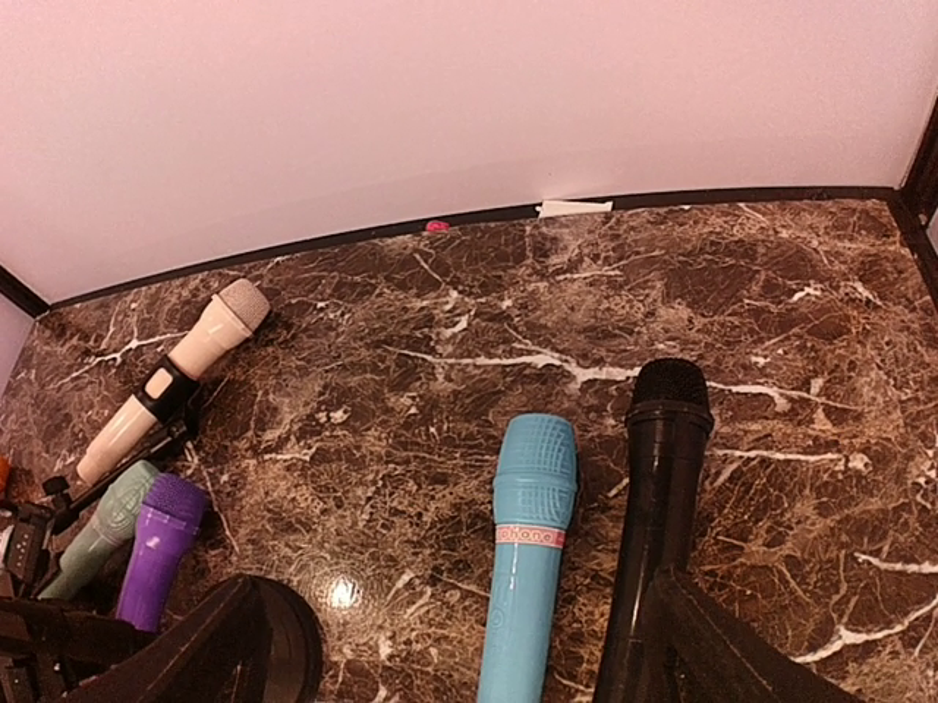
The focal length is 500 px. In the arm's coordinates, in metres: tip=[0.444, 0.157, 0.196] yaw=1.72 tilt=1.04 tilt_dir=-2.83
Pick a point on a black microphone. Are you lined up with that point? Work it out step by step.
Black microphone: at (669, 421)
Spot straight below the gripper: (542, 624)
Gap right in the picture: about 0.074 m
Gap up in the picture: about 0.092 m
Picture right, in the arm's axes = (cos(yaw), sin(yaw)) = (cos(1.72), sin(1.72)) = (-0.149, 0.989)
Picture up, in the arm's axes = (-sin(yaw), cos(yaw)) = (-0.989, -0.149)
Move = gap right * picture right + gap up * picture up = 0.074 * (-0.149, 0.989) + 0.092 * (-0.989, -0.149) = (-0.102, 0.059) m
Target = tip + move = (0.444, 0.157) + (-0.102, 0.059) = (0.342, 0.216) m
Distance to move = sqrt((-0.102)^2 + 0.059^2) = 0.118 m
Lined up (within 0.02 m)? 0.118 >= 0.02, so no
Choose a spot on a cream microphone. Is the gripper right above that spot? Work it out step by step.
Cream microphone: at (239, 308)
Spot straight below the gripper: (542, 624)
Gap right in the picture: about -0.225 m
Gap up in the picture: about 0.235 m
Picture right, in the arm's axes = (cos(yaw), sin(yaw)) = (cos(1.72), sin(1.72)) = (-0.149, 0.989)
Picture up, in the arm's axes = (-sin(yaw), cos(yaw)) = (-0.989, -0.149)
Move = gap right * picture right + gap up * picture up = -0.225 * (-0.149, 0.989) + 0.235 * (-0.989, -0.149) = (-0.199, -0.258) m
Target = tip + move = (0.444, 0.157) + (-0.199, -0.258) = (0.245, -0.101) m
Distance to move = sqrt((-0.199)^2 + (-0.258)^2) = 0.326 m
Lined up (within 0.02 m)? 0.326 >= 0.02, so no
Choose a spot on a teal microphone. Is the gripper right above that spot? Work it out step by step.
Teal microphone: at (112, 526)
Spot straight below the gripper: (542, 624)
Gap right in the picture: about -0.323 m
Gap up in the picture: about 0.051 m
Picture right, in the arm's axes = (cos(yaw), sin(yaw)) = (cos(1.72), sin(1.72)) = (-0.149, 0.989)
Picture up, in the arm's axes = (-sin(yaw), cos(yaw)) = (-0.989, -0.149)
Move = gap right * picture right + gap up * picture up = -0.323 * (-0.149, 0.989) + 0.051 * (-0.989, -0.149) = (-0.002, -0.327) m
Target = tip + move = (0.444, 0.157) + (-0.002, -0.327) = (0.442, -0.170) m
Distance to move = sqrt((-0.002)^2 + (-0.327)^2) = 0.327 m
Lined up (within 0.02 m)? 0.327 >= 0.02, so no
